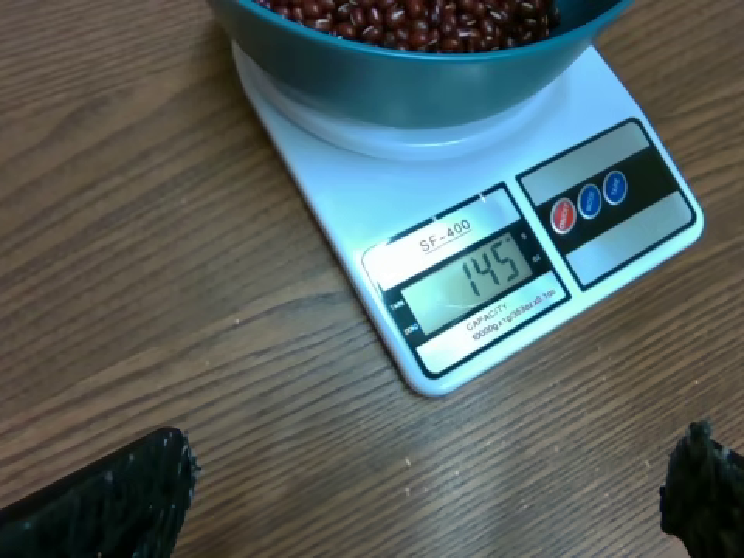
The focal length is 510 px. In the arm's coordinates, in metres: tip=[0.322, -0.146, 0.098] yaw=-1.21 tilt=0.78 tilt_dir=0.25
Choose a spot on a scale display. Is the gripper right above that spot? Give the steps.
Scale display: at (476, 278)
Going straight down, the gripper lands at: (405, 452)
Gap right in the picture: about 0.025 m
Gap up in the picture: about 0.066 m
Picture right, in the arm's axes = (cos(yaw), sin(yaw)) = (cos(-1.21), sin(-1.21)) = (0.353, -0.936)
Picture up, in the arm's axes = (-sin(yaw), cos(yaw)) = (0.936, 0.353)
Move = gap right * picture right + gap up * picture up = 0.025 * (0.353, -0.936) + 0.066 * (0.936, 0.353) = (0.071, 0.000) m
Target = tip + move = (0.322, -0.146) + (0.071, 0.000) = (0.393, -0.146) m
Distance to move = sqrt(0.071^2 + 0.000^2) = 0.071 m
Lined up (within 0.02 m)? 0.071 >= 0.02, so no
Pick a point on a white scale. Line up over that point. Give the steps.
White scale: at (493, 217)
Going straight down, the gripper lands at: (405, 452)
Gap right in the picture: about 0.032 m
Gap up in the picture: about 0.091 m
Picture right, in the arm's axes = (cos(yaw), sin(yaw)) = (cos(-1.21), sin(-1.21)) = (0.353, -0.936)
Picture up, in the arm's axes = (-sin(yaw), cos(yaw)) = (0.936, 0.353)
Move = gap right * picture right + gap up * picture up = 0.032 * (0.353, -0.936) + 0.091 * (0.936, 0.353) = (0.096, 0.002) m
Target = tip + move = (0.322, -0.146) + (0.096, 0.002) = (0.418, -0.144) m
Distance to move = sqrt(0.096^2 + 0.002^2) = 0.096 m
Lined up already (within 0.02 m)? 0.096 >= 0.02, so no
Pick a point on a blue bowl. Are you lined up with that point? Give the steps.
Blue bowl: at (363, 82)
Going straight down, the gripper lands at: (405, 452)
Gap right in the picture: about -0.019 m
Gap up in the picture: about 0.099 m
Picture right, in the arm's axes = (cos(yaw), sin(yaw)) = (cos(-1.21), sin(-1.21)) = (0.353, -0.936)
Picture up, in the arm's axes = (-sin(yaw), cos(yaw)) = (0.936, 0.353)
Move = gap right * picture right + gap up * picture up = -0.019 * (0.353, -0.936) + 0.099 * (0.936, 0.353) = (0.086, 0.053) m
Target = tip + move = (0.322, -0.146) + (0.086, 0.053) = (0.408, -0.093) m
Distance to move = sqrt(0.086^2 + 0.053^2) = 0.101 m
Lined up (within 0.02 m)? 0.101 >= 0.02, so no
